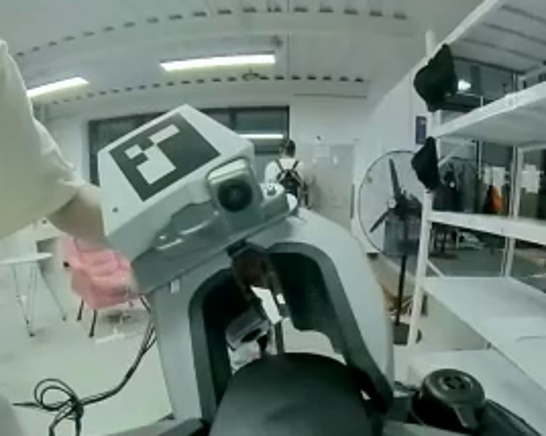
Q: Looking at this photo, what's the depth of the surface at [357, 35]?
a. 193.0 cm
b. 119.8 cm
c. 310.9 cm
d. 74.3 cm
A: c.
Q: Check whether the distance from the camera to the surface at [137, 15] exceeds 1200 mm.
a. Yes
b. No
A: a.
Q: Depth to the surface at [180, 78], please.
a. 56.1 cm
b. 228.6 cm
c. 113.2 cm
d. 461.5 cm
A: d.
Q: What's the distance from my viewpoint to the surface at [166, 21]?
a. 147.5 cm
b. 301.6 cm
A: b.
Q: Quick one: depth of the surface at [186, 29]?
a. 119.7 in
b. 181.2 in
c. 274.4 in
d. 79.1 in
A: a.
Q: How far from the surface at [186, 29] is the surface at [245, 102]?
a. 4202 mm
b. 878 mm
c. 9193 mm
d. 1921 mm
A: d.
